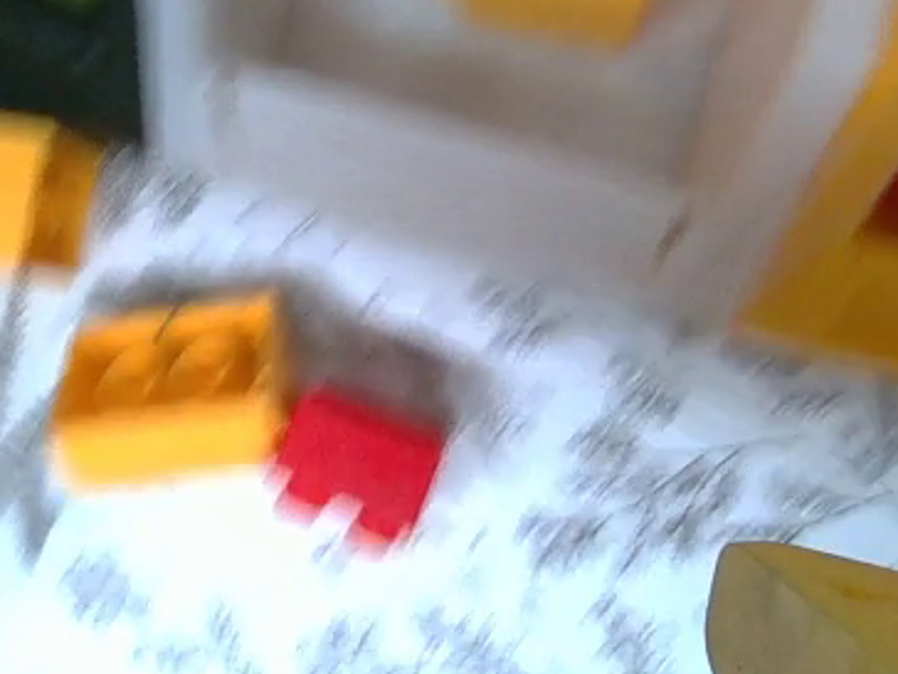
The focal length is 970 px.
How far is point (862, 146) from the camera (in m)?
0.150
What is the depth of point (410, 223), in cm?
19.7
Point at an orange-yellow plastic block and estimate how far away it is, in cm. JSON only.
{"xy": [171, 393], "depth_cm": 20.3}
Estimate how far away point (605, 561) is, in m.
0.212
